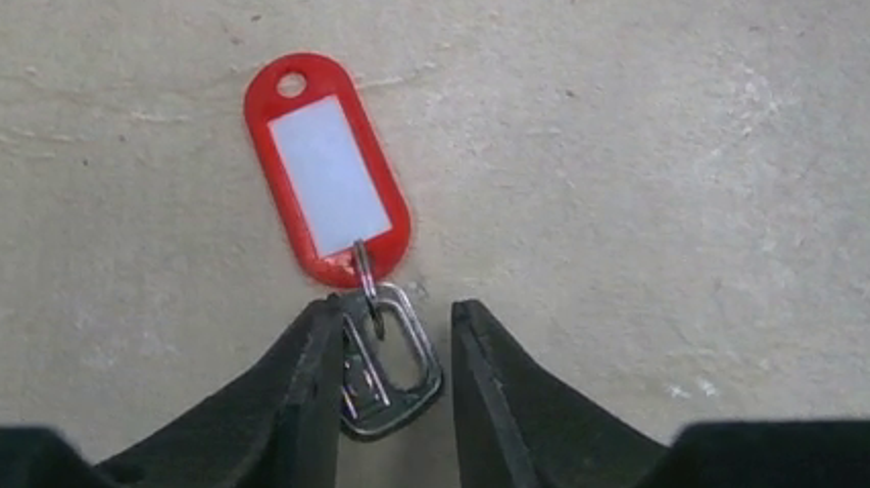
(1) Quick check: the red tag seen at [323, 164] wider than 33 millimeters?
Solution: No
